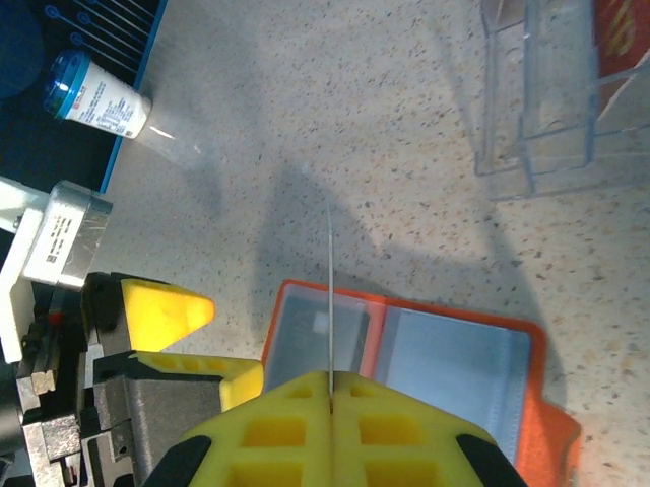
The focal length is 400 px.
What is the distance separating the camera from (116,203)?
0.563 meters

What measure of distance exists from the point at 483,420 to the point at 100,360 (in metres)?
0.161

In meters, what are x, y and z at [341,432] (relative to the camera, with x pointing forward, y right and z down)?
(0.064, 0.002, 0.030)

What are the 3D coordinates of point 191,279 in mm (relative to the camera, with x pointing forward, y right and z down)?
(367, -125, 30)

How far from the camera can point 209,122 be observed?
1.402 ft

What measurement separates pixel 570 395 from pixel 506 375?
2.4 cm

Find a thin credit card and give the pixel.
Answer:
(330, 294)

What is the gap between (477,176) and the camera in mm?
204

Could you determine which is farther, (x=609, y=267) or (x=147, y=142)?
(x=147, y=142)

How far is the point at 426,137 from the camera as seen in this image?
9.11 inches

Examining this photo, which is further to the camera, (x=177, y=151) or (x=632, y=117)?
(x=177, y=151)

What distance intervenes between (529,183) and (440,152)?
0.054 meters

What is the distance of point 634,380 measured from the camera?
14.2cm

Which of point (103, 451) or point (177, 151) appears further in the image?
point (177, 151)

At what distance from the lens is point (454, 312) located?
191mm

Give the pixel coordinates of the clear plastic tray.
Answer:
[533,122]

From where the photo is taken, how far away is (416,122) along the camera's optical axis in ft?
0.784

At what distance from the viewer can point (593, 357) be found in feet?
0.497

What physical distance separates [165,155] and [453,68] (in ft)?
1.228
